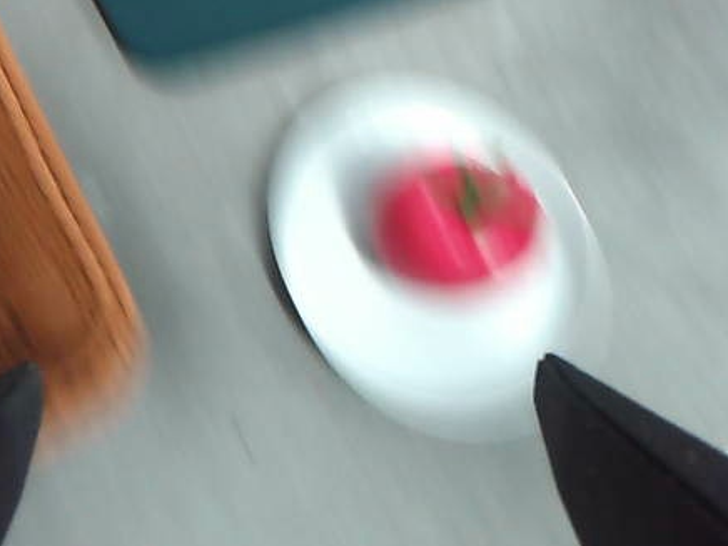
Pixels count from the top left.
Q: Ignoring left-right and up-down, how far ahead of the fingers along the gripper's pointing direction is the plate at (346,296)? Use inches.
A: ~9.4 in.
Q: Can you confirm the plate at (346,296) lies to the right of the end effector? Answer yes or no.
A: Yes.
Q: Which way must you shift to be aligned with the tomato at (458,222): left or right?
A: Right.
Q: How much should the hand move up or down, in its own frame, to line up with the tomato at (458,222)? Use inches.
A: Down: 2.6 in.
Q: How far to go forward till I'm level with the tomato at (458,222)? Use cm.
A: ~22.5 cm.
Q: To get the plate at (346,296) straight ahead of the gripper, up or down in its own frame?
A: Down.
